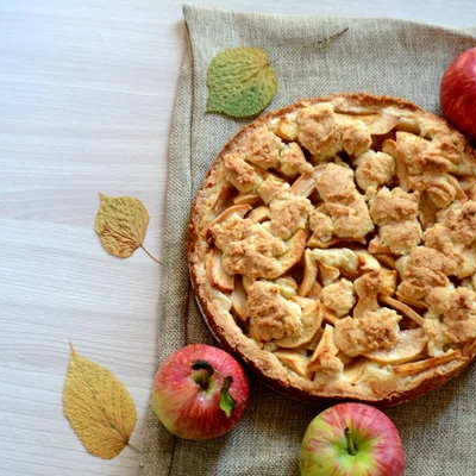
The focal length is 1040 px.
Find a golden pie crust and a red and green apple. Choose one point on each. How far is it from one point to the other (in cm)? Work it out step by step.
Golden pie crust: at (350, 250), depth ~ 81.5 cm
Red and green apple: at (200, 393), depth ~ 76.2 cm
Offset across the image ~ 15.8 cm
Depth offset = 81.5 - 76.2 = 5.3 cm
Straight-line distance = sqrt(offset across the image**2 + depth offset**2) = sqrt(15.8**2 + 5.3**2) = 16.7 cm
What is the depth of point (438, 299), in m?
0.790
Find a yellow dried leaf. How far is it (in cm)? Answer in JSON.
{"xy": [98, 407], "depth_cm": 81.5}
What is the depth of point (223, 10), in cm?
92.2
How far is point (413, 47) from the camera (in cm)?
90.1
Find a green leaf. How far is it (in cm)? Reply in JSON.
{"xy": [240, 82], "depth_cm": 89.4}
